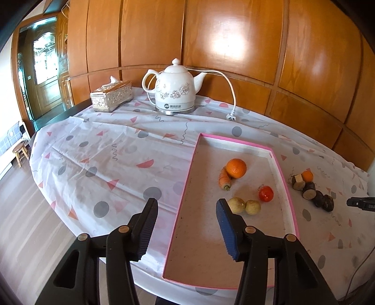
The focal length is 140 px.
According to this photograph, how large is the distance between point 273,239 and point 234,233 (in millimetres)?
26

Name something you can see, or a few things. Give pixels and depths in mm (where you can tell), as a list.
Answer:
- carrot (224, 179): 244 mm
- pink-rimmed tray (189, 179)
- tissue box (111, 96): 482 mm
- orange (236, 167): 251 mm
- white kettle (174, 90): 425 mm
- red tomato (266, 193): 221 mm

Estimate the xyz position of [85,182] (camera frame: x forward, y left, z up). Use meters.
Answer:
(0.239, 0.206, -0.038)

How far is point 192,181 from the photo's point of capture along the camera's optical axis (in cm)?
25.8

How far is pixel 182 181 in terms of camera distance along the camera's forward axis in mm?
262

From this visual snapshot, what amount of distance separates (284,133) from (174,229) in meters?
0.516

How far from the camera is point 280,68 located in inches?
14.04

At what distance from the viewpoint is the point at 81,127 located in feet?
1.352

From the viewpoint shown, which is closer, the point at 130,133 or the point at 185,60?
the point at 130,133

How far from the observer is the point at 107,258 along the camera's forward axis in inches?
1.94

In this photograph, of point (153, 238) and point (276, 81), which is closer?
point (153, 238)

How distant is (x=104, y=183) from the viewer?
0.797ft

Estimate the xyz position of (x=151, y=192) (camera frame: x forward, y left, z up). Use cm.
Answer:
(24.0, 5.9, -4.9)

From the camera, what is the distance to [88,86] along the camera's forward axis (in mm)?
780

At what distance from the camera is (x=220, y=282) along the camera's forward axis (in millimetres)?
133

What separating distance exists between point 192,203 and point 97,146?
29.5cm

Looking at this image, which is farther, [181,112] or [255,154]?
[181,112]

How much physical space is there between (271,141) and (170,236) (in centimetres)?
39.1
